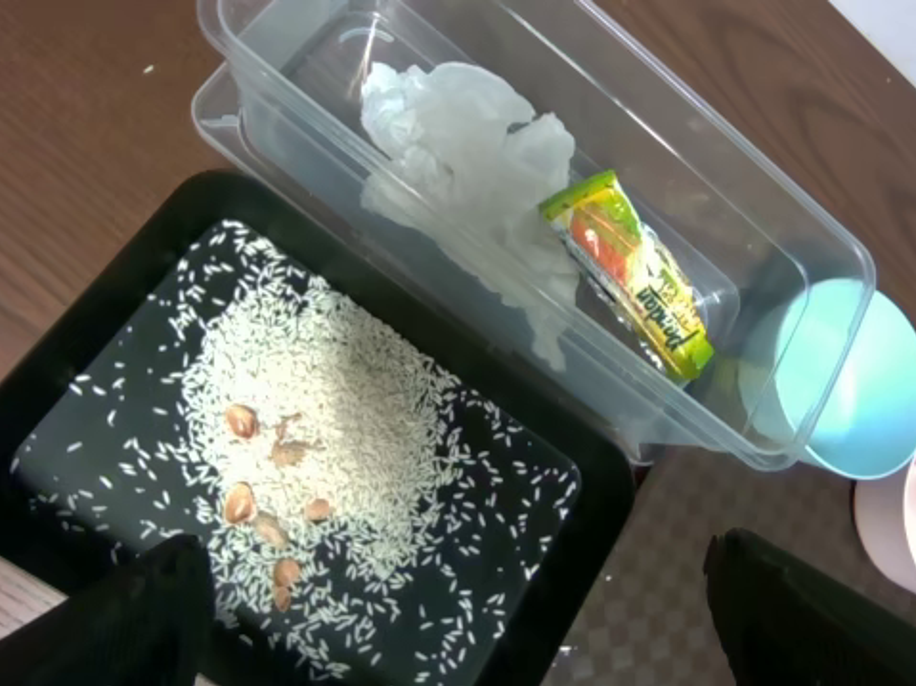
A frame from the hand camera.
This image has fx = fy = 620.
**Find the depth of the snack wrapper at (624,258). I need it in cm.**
36.0 cm

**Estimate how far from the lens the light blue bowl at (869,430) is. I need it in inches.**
15.7 in

